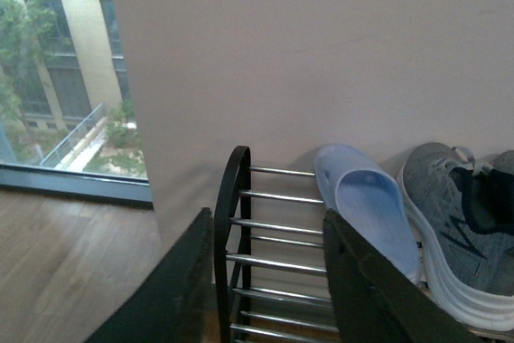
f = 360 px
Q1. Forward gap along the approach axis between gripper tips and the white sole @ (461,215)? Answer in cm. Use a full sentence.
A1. The remaining forward travel before the fingers are even with the white sole @ (461,215) is 19.7 cm.

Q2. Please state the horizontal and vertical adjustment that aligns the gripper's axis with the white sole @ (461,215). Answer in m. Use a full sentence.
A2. To center the white sole @ (461,215) on the tool axis, the gripper moves 0.215 m to the right and 0.178 m down.

